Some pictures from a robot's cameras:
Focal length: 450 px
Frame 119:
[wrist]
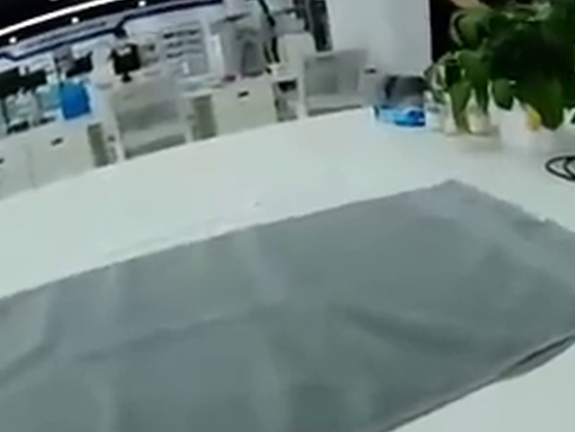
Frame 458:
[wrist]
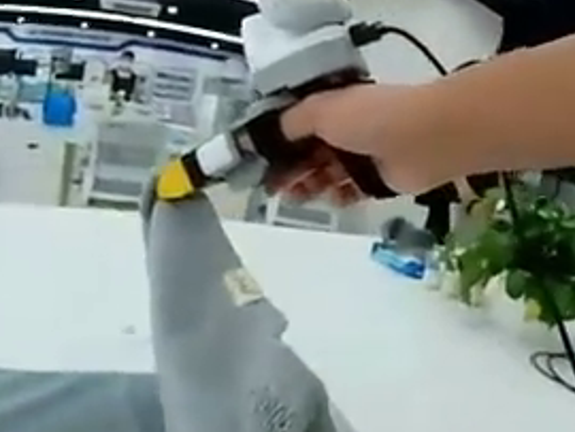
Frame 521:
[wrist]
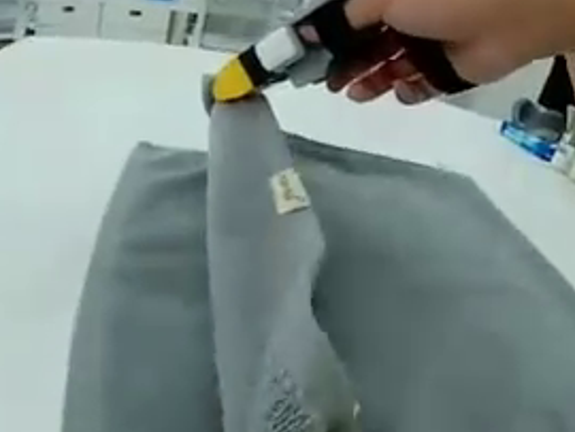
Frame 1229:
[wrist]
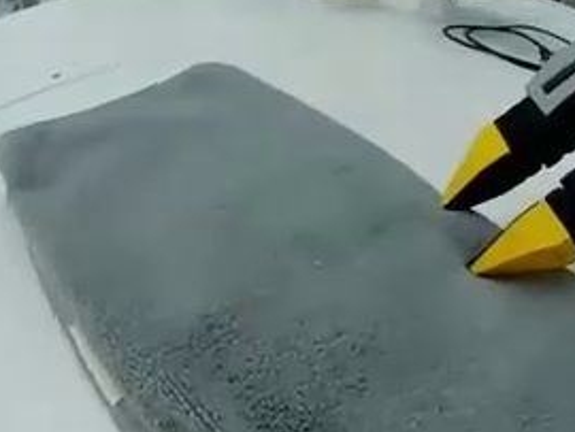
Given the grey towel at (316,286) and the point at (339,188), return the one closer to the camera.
The grey towel at (316,286).
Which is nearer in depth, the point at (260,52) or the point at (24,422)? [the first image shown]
The point at (24,422).
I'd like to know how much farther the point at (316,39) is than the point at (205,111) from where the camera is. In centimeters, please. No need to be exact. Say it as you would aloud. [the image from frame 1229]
Twenty centimetres.
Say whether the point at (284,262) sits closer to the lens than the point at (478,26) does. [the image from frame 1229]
Yes.
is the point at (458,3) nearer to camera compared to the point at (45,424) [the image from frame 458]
No.
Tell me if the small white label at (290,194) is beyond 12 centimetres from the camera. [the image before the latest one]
Yes.
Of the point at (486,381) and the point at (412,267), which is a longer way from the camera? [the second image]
The point at (412,267).
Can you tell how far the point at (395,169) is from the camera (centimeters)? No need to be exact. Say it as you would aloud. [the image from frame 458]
Twenty-seven centimetres.
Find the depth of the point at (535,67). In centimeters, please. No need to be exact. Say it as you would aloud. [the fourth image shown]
Forty-eight centimetres.
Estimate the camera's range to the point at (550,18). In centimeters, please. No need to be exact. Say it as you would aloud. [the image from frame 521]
Eighteen centimetres.
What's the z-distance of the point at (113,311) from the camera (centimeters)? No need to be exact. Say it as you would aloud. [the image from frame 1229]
Sixteen centimetres.
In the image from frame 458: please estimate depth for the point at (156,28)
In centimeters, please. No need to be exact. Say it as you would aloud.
Five hundred ninety-seven centimetres.
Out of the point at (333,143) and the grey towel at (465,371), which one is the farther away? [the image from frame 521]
The point at (333,143).
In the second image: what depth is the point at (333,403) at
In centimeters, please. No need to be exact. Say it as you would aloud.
Forty-six centimetres.
